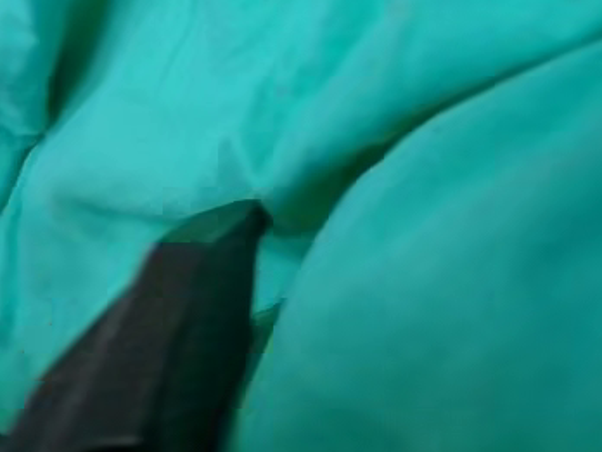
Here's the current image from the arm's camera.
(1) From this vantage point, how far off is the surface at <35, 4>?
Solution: Around 17 cm.
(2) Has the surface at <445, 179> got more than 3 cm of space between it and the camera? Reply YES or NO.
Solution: YES.
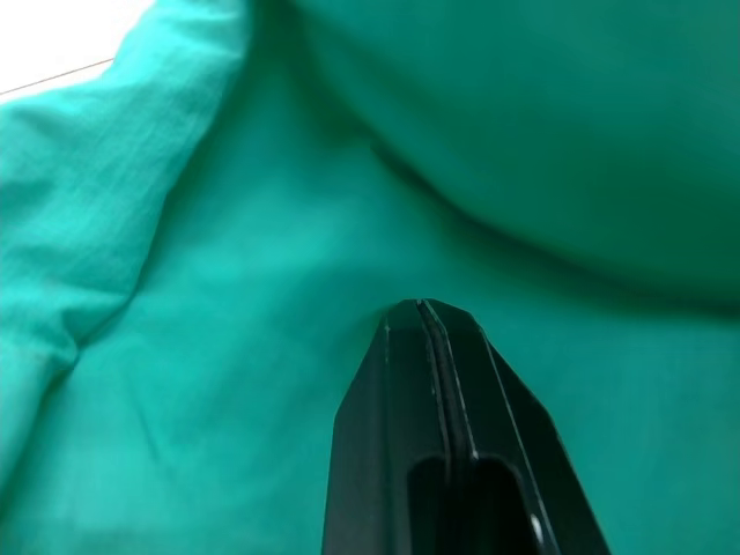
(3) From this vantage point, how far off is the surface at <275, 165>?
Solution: Around 11 cm.
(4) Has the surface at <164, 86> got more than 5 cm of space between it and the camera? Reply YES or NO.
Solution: YES.
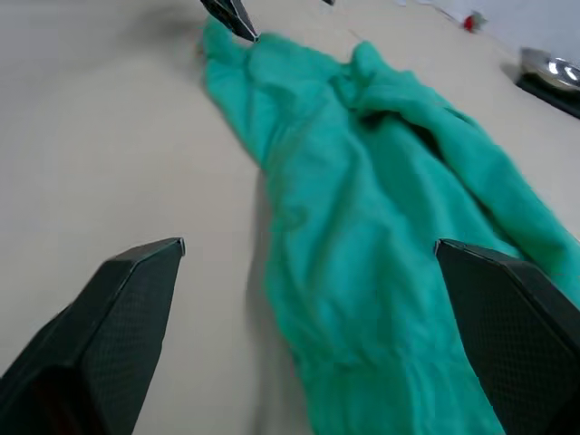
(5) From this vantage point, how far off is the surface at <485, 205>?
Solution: Around 25 cm.
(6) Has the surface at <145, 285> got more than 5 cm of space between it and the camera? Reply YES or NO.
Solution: YES.
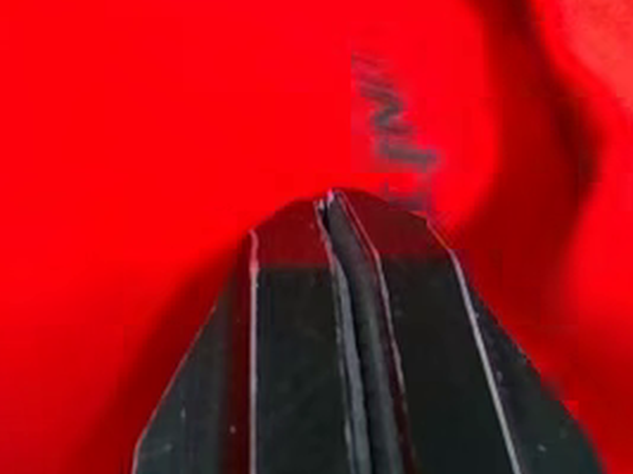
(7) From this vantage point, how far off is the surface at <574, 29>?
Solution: Around 11 cm.
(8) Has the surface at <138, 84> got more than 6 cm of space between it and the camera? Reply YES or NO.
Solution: YES.
